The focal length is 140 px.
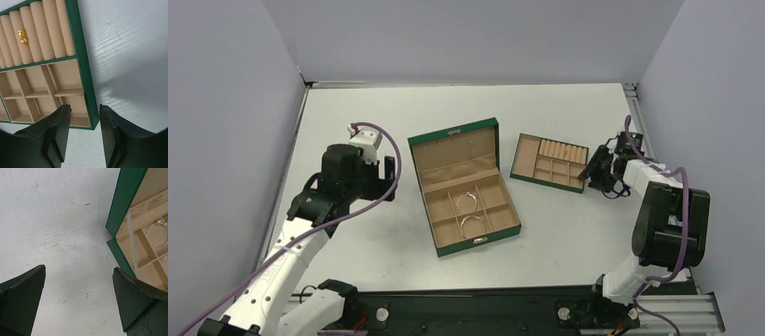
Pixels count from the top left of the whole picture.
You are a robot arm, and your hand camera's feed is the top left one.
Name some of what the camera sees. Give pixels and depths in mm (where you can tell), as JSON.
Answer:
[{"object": "small gold ring", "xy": [22, 38]}, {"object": "small green tray", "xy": [74, 39], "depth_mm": 139}]

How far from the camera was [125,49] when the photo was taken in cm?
14.0

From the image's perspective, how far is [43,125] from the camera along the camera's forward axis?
0.273 ft

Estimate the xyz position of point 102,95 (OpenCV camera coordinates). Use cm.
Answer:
(2.2, 1.4, 16.7)

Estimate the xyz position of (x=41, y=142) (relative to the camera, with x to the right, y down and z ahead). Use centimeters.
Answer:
(-1.6, 2.2, 5.2)

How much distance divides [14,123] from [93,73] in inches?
6.19

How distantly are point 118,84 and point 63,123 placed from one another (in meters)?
0.081

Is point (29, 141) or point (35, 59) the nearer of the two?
point (29, 141)

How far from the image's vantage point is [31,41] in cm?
16.5

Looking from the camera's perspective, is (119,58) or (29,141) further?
(119,58)

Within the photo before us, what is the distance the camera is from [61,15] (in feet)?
0.459

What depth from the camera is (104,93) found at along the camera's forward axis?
0.541ft

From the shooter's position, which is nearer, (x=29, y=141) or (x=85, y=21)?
(x=29, y=141)

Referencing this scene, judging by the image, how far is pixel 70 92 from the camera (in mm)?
172

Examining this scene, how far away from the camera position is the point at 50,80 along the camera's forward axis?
0.182 m

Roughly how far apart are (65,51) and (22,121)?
13.6cm

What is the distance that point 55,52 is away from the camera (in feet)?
0.514
